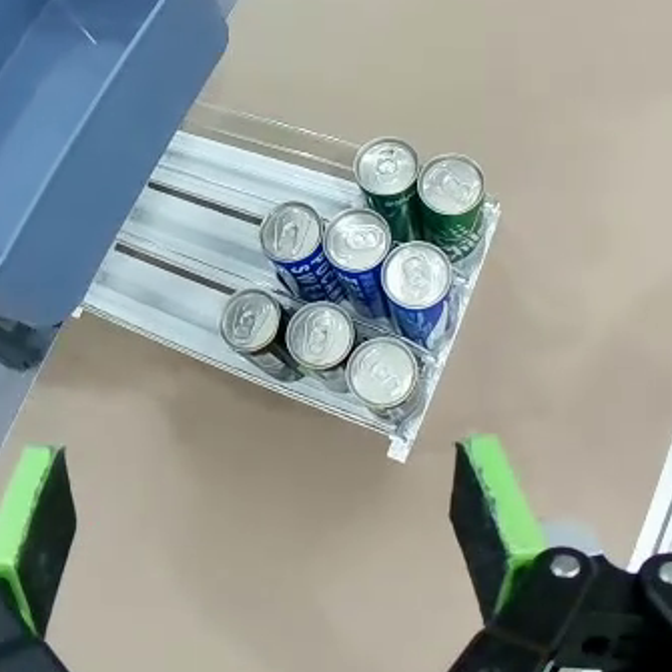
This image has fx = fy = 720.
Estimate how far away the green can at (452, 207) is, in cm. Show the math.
Real size: about 4.6 cm
Opposite edges: (422, 207), (482, 207)
Size in pixels = 482 - 422 = 60 px
Depth = focal length * real size / size in pixels = 720 * 4.6 / 60 = 55.2 cm
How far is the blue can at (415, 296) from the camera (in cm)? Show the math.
Real size: about 4.5 cm
Opposite edges: (388, 296), (450, 296)
Size in pixels = 450 - 388 = 62 px
Depth = focal length * real size / size in pixels = 720 * 4.5 / 62 = 52.3 cm
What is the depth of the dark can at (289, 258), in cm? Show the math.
Real size: about 3.8 cm
Opposite edges: (273, 264), (321, 249)
Size in pixels = sqrt((321 - 273)^2 + (264 - 249)^2) = 50 px
Depth = focal length * real size / size in pixels = 720 * 3.8 / 50 = 54.7 cm
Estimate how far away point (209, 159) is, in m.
0.762
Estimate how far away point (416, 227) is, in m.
0.592
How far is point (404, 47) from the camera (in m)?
0.761
